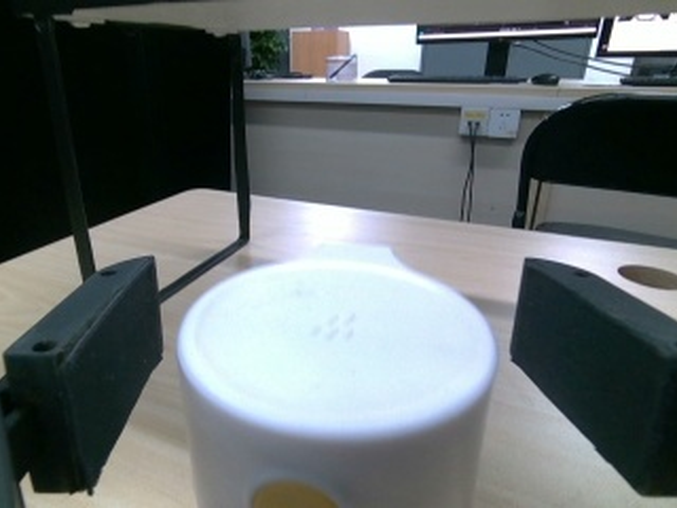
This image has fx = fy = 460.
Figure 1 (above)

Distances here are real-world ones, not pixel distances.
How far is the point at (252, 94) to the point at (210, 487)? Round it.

1.72 meters.

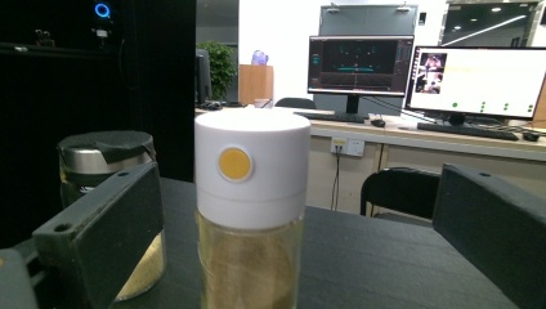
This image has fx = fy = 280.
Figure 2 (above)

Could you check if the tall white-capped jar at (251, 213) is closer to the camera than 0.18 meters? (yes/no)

Yes.

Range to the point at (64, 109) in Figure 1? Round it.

0.24 meters.

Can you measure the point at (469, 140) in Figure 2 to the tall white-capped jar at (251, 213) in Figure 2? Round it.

1.50 meters.

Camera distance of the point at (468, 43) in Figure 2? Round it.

3.68 meters.

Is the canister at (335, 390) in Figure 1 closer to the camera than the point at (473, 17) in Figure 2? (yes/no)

Yes.

